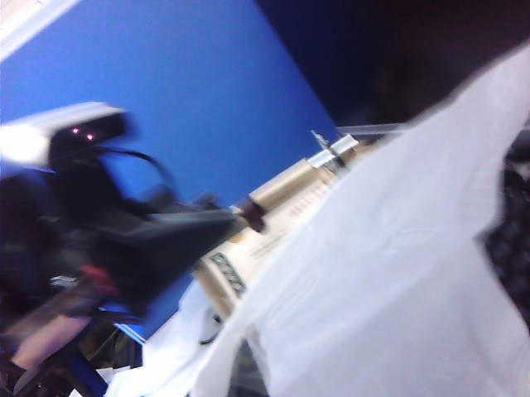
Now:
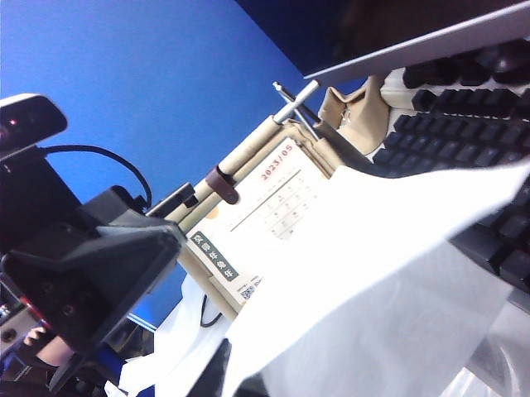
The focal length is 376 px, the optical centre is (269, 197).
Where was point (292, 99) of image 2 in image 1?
[329, 148]
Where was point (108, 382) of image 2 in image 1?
[74, 391]
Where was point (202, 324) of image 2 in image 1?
[200, 342]
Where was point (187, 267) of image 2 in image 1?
[202, 283]
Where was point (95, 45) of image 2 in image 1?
[136, 65]
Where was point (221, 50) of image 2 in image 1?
[249, 86]
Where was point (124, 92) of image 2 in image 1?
[155, 110]
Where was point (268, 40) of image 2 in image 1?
[293, 82]
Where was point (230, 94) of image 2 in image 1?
[251, 126]
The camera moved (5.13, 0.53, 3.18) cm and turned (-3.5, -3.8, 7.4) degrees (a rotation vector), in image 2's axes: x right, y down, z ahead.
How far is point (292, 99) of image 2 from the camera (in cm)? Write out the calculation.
Match in image 1: (329, 148)
Lens distortion: small
Corrected for the turn = (329, 148) rotated by (3.5, 3.8, -7.4) degrees = (347, 115)
Parallax in x = 347 - 292 = 55 px
Pixels from centre = 347 - 269 = 78 px
Depth = (focal length * move right - pixels from centre * move ahead) / parallax = (376 * 5.13 - 78 * 3.18) / 55 = (1928.88 - 248.04) / 55 = 1680.84 / 55 = 30.6 cm
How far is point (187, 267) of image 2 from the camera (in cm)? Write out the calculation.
Match in image 1: (202, 283)
Lens distortion: small
Corrected for the turn = (202, 283) rotated by (3.5, 3.8, -7.4) degrees = (238, 265)
Parallax in x = 238 - 187 = 51 px
Pixels from centre = 238 - 269 = -31 px
Depth = (focal length * move right - pixels from centre * move ahead) / parallax = (376 * 5.13 - (-31) * 3.18) / 51 = (1928.88 - (-98.58)) / 51 = 2027.46 / 51 = 39.8 cm
